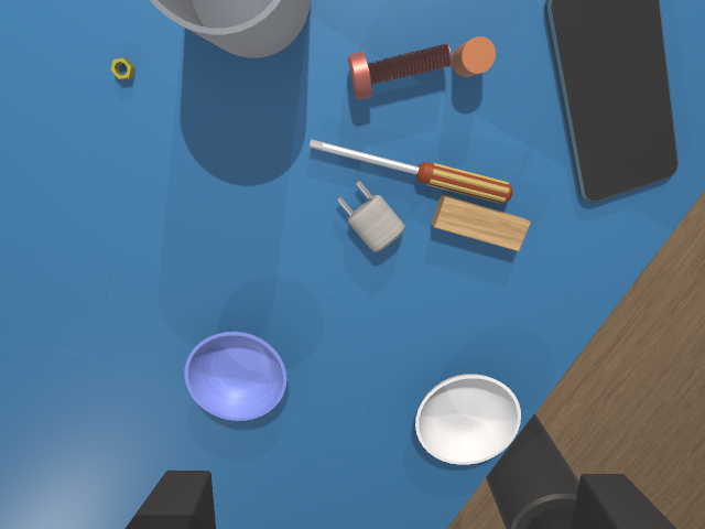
I'm wondering how far the bowl at x=235, y=376 is from the nut at x=117, y=71.
~258 mm
I'm wondering how far the screwdriver at x=434, y=174 is from the block at x=480, y=223.
~54 mm
I'm wondering how far the cylinder at x=474, y=56 is from the bolt at x=394, y=67.
~53 mm
I'm wondering how far the spot at pixel x=47, y=94 is from the plug at x=373, y=220.
~256 mm
I'm wondering how far the spot at pixel x=50, y=411 is from the spot at pixel x=106, y=302.
~127 mm
I'm wondering how far the spot at pixel x=6, y=461 is from the spot at pixel x=108, y=157.
~314 mm
What's the depth to the screwdriver at x=434, y=174?
It's about 341 mm away.
